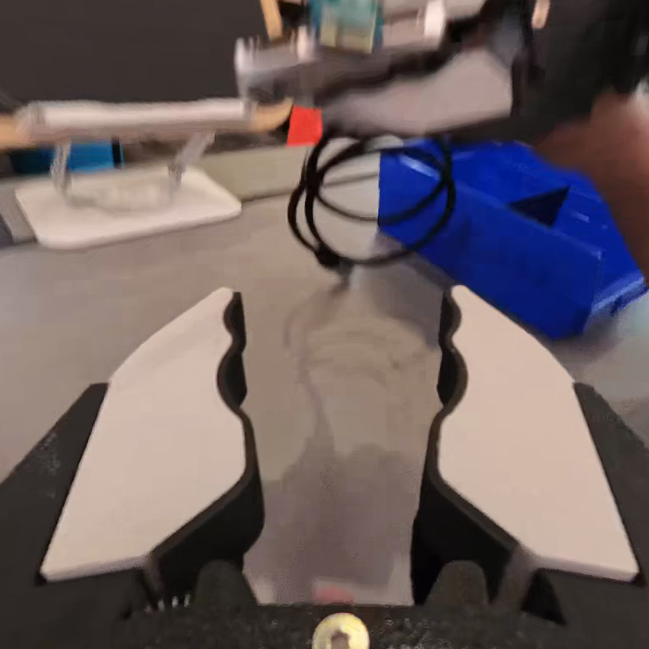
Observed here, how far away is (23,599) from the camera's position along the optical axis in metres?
0.059

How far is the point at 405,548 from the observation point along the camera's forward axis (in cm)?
26.2

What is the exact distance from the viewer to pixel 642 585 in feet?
0.183

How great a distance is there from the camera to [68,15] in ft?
1.327

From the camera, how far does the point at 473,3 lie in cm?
19.5

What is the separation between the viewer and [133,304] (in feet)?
1.380

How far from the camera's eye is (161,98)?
1.462 feet

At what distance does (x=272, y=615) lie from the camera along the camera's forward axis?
52 millimetres
